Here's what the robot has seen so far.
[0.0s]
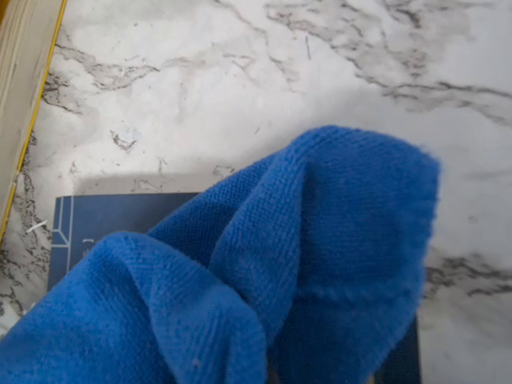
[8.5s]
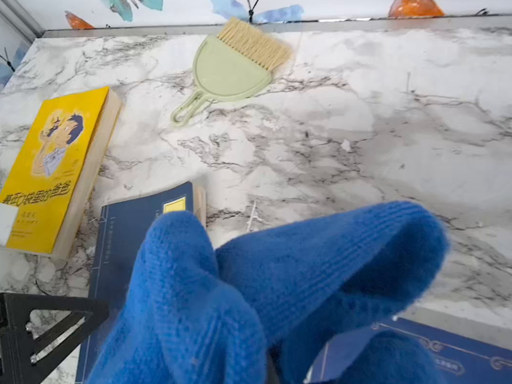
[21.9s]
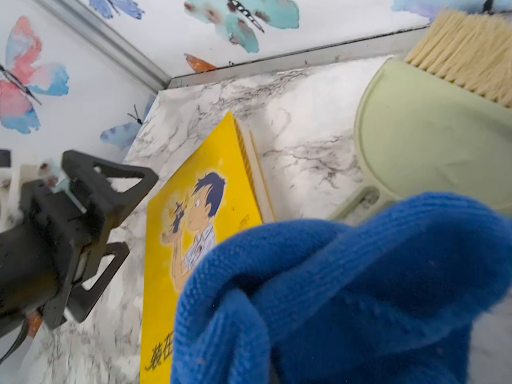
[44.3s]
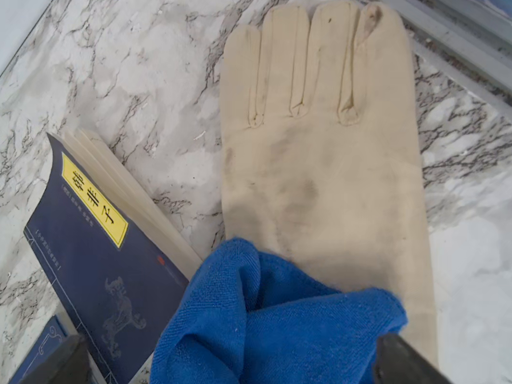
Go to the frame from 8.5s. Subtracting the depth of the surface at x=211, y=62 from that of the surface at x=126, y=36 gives 88 mm.
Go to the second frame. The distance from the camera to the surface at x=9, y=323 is 211 mm.
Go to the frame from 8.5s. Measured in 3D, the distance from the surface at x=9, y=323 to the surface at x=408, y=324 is 285 mm.
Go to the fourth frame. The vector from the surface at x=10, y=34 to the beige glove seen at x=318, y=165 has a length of 425 mm.
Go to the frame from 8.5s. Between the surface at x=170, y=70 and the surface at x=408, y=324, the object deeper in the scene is the surface at x=170, y=70.
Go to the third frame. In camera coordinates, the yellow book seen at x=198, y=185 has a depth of 286 mm.
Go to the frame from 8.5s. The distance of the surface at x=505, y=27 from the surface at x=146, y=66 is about 429 mm.
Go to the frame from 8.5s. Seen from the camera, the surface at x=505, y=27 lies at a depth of 343 mm.
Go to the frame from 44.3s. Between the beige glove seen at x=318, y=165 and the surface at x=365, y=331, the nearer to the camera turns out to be the surface at x=365, y=331.
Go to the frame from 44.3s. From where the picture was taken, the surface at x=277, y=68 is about 244 mm away.
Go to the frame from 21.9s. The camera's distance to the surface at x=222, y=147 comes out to 278 mm.
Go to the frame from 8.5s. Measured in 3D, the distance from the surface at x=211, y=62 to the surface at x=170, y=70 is 67 mm.
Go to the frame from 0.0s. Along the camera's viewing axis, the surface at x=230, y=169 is 124 mm out.
